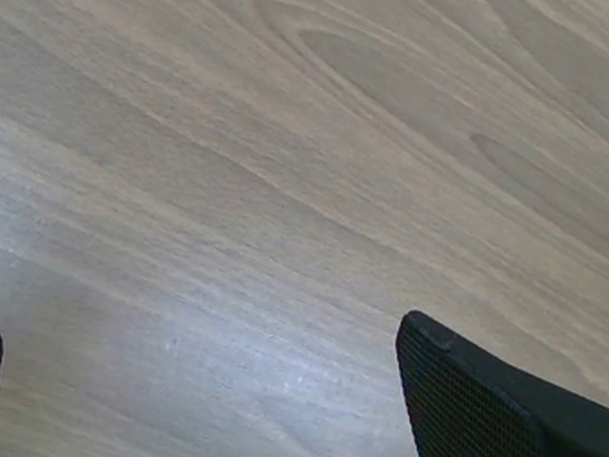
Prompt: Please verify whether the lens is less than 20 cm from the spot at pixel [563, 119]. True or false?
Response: false

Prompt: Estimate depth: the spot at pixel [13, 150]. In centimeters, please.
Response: Approximately 23.5 cm.

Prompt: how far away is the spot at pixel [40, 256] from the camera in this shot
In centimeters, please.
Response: Maybe 23.6 cm.

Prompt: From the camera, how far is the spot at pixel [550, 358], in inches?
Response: The spot at pixel [550, 358] sits about 13.6 in away.

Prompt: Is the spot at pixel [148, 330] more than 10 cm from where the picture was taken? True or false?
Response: true

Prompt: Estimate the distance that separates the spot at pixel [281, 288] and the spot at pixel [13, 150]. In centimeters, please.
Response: roughly 11.4 cm

